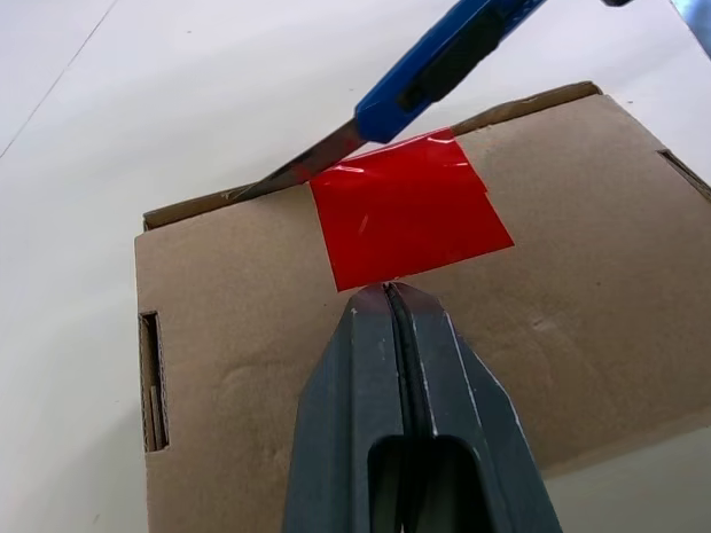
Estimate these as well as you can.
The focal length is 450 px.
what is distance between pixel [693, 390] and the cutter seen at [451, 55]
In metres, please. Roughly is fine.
0.09 m.

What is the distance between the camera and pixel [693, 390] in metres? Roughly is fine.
0.09 m.

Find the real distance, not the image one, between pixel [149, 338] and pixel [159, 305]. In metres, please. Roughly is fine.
0.01 m.

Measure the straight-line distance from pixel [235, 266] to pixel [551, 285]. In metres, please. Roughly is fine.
0.08 m.

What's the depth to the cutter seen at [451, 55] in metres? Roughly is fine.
0.10 m.

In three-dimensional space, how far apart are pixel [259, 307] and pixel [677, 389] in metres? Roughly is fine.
0.09 m.

